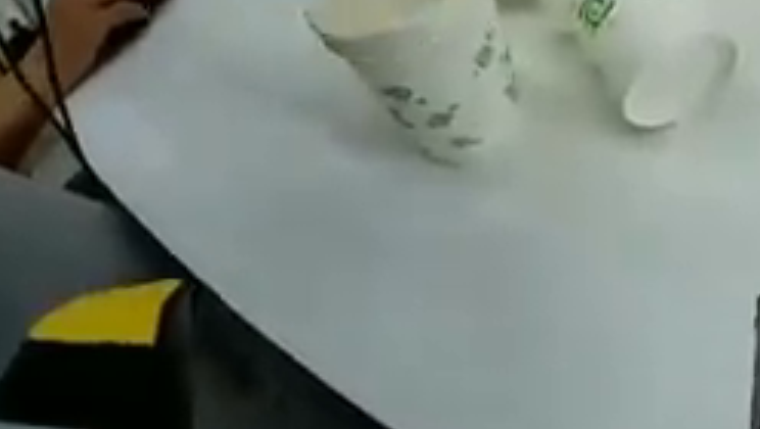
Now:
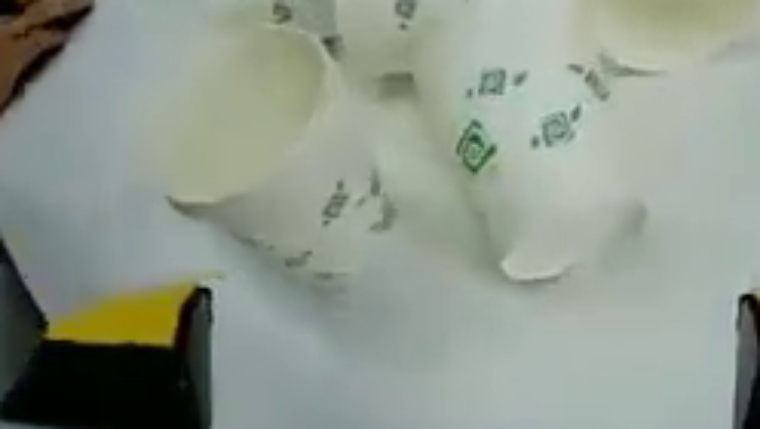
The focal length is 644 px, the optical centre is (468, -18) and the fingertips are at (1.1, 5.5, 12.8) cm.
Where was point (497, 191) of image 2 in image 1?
[615, 42]
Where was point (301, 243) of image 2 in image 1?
[450, 96]
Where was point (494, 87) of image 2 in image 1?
out of view
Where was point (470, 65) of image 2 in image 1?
out of view
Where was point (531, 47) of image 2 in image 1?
out of view
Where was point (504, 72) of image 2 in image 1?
out of view
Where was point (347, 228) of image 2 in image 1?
[490, 83]
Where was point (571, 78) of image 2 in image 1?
out of view
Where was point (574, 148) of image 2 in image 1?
out of view
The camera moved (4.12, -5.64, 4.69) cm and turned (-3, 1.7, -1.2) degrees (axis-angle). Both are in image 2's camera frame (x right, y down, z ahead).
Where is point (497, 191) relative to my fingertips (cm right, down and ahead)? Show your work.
Same point in image 1: (615, 42)
Lens distortion: small
Corrected for the turn = (615, 42) rotated by (3, -1.7, 1.2) degrees = (594, 11)
Disparity in y = 11 - 191 = -180 px
Pixels from centre = 11 - (-18) = 29 px
Depth = (focal length * move down - pixels from centre * move ahead) / disparity = (644 * (-5.64) - 29 * 4.69) / (-180) = (-3632.16 - 136.01) / (-180) = -3768.17 / (-180) = 20.9 cm
Right of the camera ≈ 1.0 cm
Down from the camera ≈ 7.1 cm
From the fingertips = (right, down, depth) - fingertips = (1.0, 7.1, 20.9) - (1.1, 5.5, 12.8) = (-0.1, 1.6, 8.1) cm
Between the fingers? no
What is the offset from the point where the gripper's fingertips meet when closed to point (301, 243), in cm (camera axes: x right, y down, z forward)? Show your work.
Same point in image 1: (450, 96)
Lens distortion: too large to triangulate
Depth by eye ≈ 19.5 cm
Right of the camera ≈ -5.5 cm
Down from the camera ≈ 8.6 cm
From the fingertips = (right, down, depth) - fingertips = (-5.5, 8.6, 19.5) - (1.1, 5.5, 12.8) = (-6.6, 3.1, 6.7) cm
Between the fingers? no
